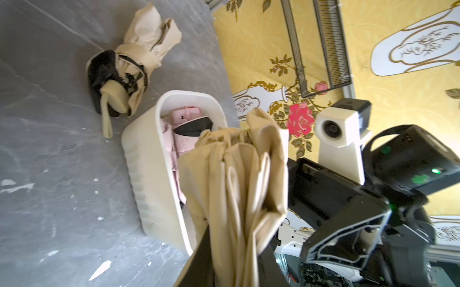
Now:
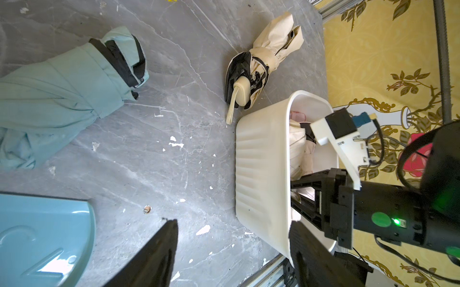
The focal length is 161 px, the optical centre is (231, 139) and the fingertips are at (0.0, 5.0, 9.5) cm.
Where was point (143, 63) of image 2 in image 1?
out of view
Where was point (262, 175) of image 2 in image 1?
[147, 186]
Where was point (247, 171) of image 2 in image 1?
[138, 185]
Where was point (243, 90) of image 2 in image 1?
[114, 96]
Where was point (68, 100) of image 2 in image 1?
out of view
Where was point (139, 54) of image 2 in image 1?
out of view
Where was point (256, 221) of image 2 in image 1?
[160, 232]
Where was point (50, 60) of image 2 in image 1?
out of view
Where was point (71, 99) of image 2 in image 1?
out of view
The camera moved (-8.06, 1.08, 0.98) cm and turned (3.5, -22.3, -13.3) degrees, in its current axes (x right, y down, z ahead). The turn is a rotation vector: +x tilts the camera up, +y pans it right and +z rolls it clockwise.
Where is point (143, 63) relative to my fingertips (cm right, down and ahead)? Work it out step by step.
Match in image 1: out of view, so can't triangulate
Depth by eye ~ 19.8 cm
Right of the camera ~ -10.8 cm
Down from the camera ~ -8.8 cm
Offset = (right, down, depth) - fingertips = (-10.8, -8.8, 19.8) - (0.0, 5.0, 9.5) = (-10.8, -13.8, 10.3) cm
Between the fingers? no
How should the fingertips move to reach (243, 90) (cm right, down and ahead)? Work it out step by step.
Match in image 1: (114, 96)
Lens distortion: small
Corrected for the turn = (114, 96) rotated by (-3.5, 22.3, 13.3) degrees = (201, 98)
Disparity in x = 201 - 243 = -42 px
Pixels from centre = 201 - 231 = -30 px
Depth = (focal length * move right - pixels from centre * move ahead) / disparity = (161 * (-8.06) - (-30) * 0.98) / (-42) = (-1297.66 - (-29.4)) / (-42) = -1268.26 / (-42) = 30.2 cm
Right of the camera ~ 2.3 cm
Down from the camera ~ -8.6 cm
Offset = (right, down, depth) - fingertips = (2.3, -8.6, 30.2) - (0.0, 5.0, 9.5) = (2.3, -13.6, 20.7) cm
Between the fingers? no
